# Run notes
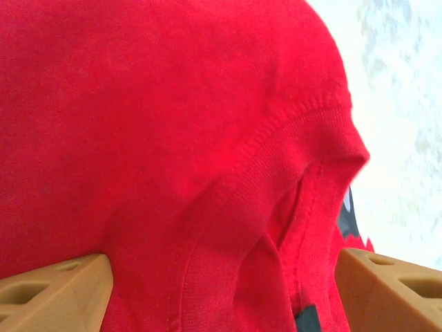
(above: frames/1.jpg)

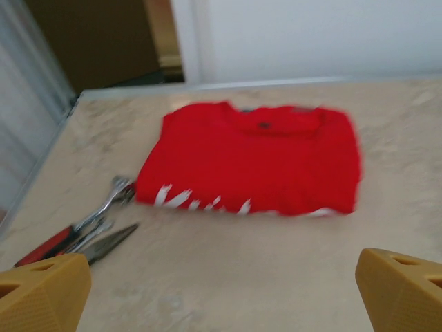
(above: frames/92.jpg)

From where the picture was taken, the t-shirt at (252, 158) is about 32.3 centimetres away.
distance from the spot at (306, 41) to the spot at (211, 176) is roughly 37.0 centimetres
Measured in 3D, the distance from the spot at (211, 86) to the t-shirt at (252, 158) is 22.8 centimetres.
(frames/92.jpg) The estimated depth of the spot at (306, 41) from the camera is 51.8 centimetres.
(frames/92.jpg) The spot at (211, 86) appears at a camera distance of 49.8 centimetres.
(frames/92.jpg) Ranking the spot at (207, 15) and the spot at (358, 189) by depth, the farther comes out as the spot at (207, 15).
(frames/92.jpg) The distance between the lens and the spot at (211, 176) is 31.4 centimetres.
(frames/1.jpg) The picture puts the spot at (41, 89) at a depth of 7.5 centimetres.
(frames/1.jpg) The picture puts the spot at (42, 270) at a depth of 7.8 centimetres.
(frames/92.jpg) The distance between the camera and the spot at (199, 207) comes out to 31.4 centimetres.
